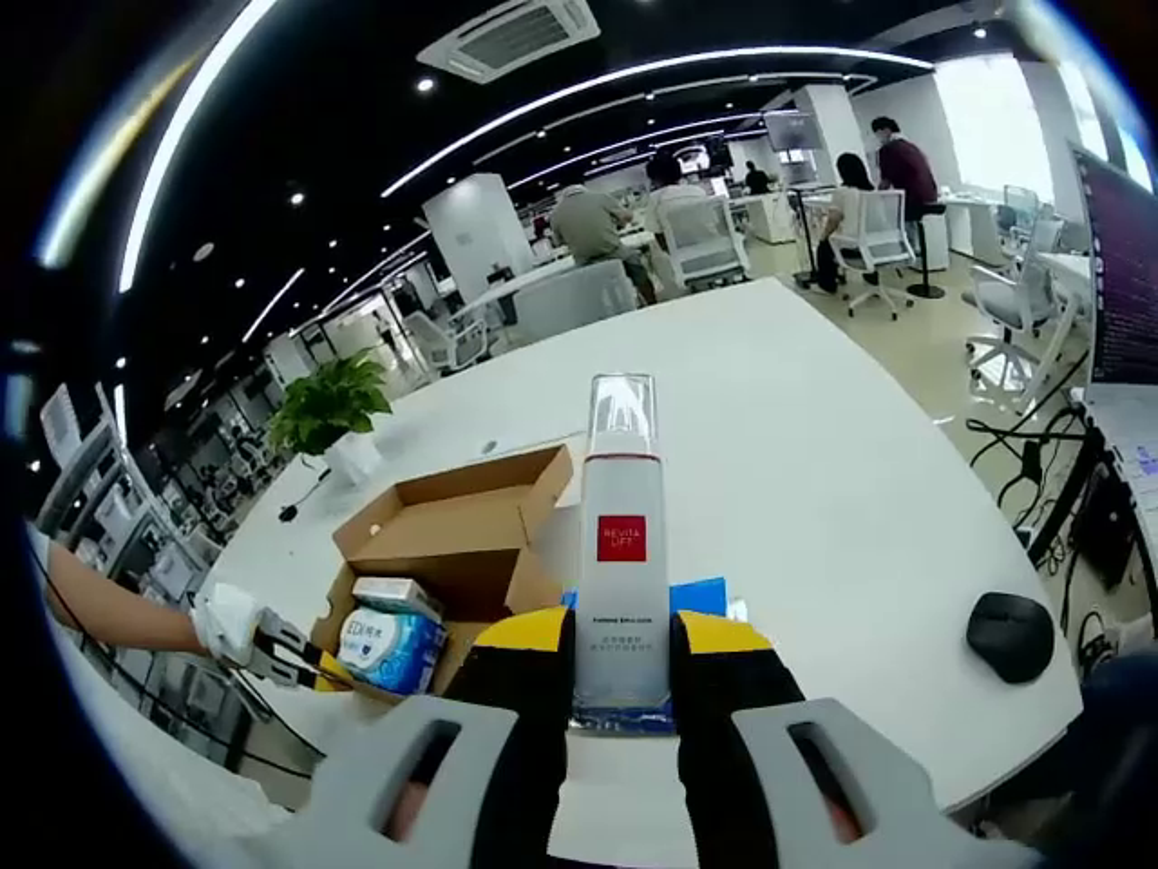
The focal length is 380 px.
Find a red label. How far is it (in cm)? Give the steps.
Position in the image: (621, 542)
Edge pixels: (597, 539), (645, 539)
Apparent size = 645 − 597 = 48 px
True size ≈ 1.4 cm
Depth = focal length × true size / apparent size = 380 × 1.4 / 48 = 11.1 cm
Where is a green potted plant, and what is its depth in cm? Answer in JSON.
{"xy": [322, 417], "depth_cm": 73.0}
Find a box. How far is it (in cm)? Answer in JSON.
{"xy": [456, 529], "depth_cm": 39.9}
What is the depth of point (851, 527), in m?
0.309
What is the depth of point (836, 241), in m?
2.099
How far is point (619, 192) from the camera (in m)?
4.713
